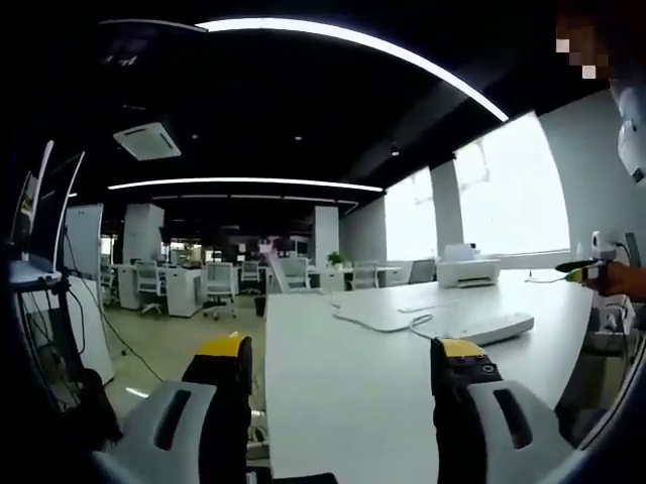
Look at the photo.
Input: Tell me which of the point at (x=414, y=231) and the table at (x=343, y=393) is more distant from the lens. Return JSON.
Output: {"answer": "point at (x=414, y=231)"}
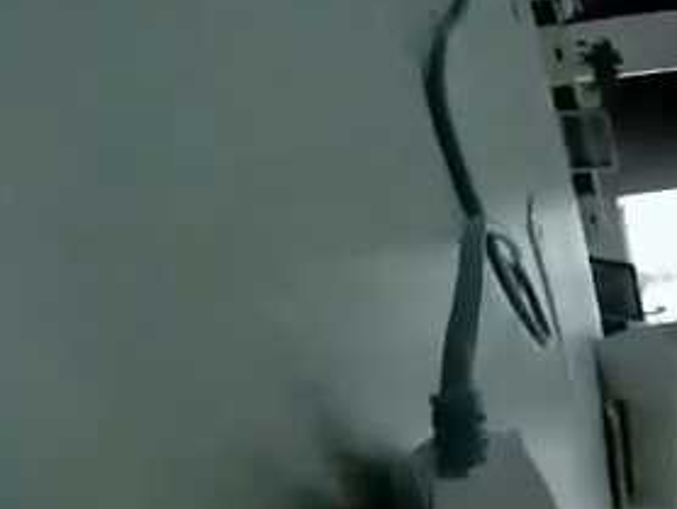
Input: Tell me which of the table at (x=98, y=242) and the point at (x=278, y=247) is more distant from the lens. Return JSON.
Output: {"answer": "point at (x=278, y=247)"}
